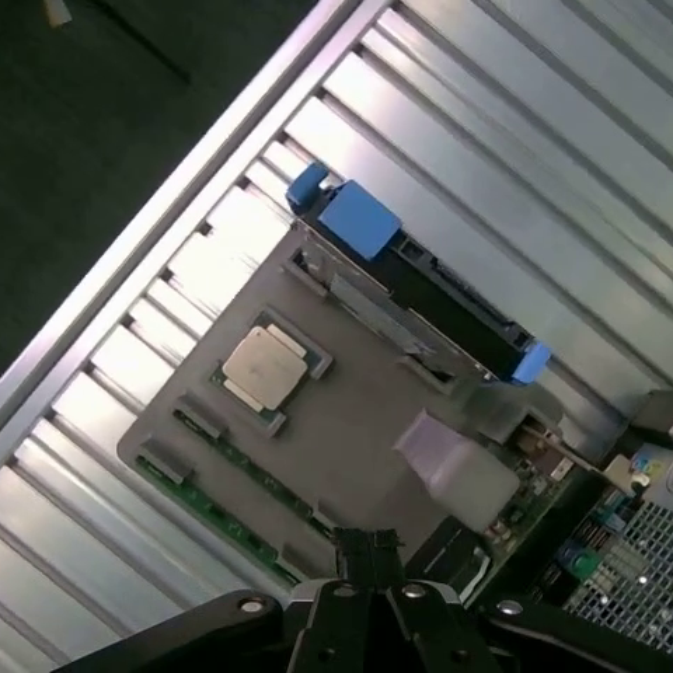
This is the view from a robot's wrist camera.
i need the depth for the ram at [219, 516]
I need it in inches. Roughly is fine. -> 13 inches.
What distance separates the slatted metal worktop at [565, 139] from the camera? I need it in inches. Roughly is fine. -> Approximately 15 inches.
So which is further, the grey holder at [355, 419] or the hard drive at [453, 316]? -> The grey holder sits farther back.
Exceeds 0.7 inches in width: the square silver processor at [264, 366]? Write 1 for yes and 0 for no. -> 1
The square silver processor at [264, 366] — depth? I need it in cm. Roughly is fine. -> 34 centimetres from the camera.
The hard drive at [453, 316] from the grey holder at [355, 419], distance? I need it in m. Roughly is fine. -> Estimated: 0.16 metres.
